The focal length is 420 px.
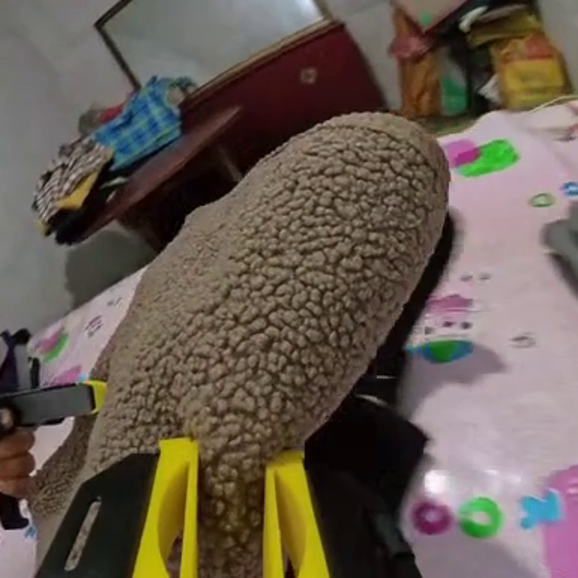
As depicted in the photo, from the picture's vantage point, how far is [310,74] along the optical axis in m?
3.047

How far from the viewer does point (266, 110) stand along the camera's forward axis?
10.514ft

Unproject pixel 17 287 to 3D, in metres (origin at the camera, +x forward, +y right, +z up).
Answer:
(2.585, -1.845, 0.126)

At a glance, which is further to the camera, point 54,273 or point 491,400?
point 54,273

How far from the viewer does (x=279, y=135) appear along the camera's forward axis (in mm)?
3246

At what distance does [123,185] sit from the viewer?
249.6 centimetres

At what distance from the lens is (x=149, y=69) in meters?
3.541

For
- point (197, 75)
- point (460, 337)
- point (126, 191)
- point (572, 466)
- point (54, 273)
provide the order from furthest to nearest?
point (197, 75)
point (54, 273)
point (126, 191)
point (460, 337)
point (572, 466)

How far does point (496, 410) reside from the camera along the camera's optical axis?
40.7cm

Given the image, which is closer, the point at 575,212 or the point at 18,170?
the point at 575,212

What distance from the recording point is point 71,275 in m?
3.028

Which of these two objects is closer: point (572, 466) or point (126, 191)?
point (572, 466)

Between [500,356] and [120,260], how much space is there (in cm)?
348.5

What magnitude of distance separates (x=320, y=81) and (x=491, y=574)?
329.7cm

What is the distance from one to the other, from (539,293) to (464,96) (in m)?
2.860

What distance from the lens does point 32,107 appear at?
3.202 metres

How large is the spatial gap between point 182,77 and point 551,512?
13.190 feet

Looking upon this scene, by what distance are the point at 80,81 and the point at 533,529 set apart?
173.83 inches

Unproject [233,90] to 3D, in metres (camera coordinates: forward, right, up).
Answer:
(3.160, -0.373, 1.533)

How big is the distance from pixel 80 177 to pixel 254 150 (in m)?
1.525

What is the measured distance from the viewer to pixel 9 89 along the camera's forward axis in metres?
3.045

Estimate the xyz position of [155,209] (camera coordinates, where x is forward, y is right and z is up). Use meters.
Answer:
(3.020, -0.937, 0.610)

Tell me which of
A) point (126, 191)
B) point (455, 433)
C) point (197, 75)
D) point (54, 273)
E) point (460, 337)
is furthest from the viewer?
point (197, 75)
